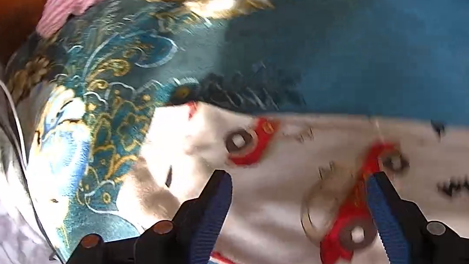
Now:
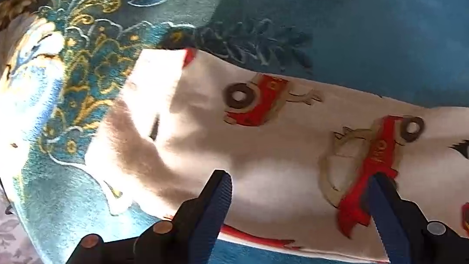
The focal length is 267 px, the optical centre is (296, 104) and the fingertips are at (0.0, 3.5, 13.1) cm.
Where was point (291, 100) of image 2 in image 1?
[284, 139]
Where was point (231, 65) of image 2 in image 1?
[232, 113]
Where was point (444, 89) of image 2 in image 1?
[434, 99]
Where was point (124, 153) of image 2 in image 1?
[145, 199]
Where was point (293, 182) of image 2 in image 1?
[283, 217]
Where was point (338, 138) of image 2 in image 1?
[324, 174]
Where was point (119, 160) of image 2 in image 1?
[142, 205]
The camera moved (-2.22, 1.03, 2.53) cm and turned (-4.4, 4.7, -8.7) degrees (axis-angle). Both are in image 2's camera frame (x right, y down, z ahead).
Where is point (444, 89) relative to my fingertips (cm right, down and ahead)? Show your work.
In image 1: (434, 99)
Lens distortion: too large to triangulate
Depth ≈ 23.3 cm
Right of the camera ≈ 14.6 cm
Down from the camera ≈ -1.5 cm
Offset = (right, down, depth) − fingertips = (14.6, -1.5, 23.3) − (0.0, 3.5, 13.1) = (14.6, -5.0, 10.2) cm
Between the fingers? no
